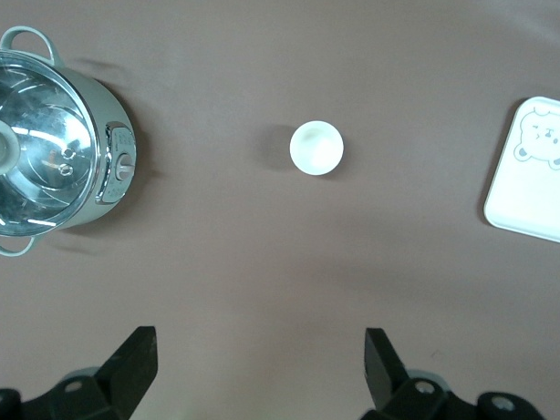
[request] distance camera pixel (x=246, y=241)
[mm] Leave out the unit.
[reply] 616
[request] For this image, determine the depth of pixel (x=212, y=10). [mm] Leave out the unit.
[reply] 562
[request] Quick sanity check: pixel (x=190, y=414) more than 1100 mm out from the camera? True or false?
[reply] false
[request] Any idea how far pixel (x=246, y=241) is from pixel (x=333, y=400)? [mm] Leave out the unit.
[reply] 345
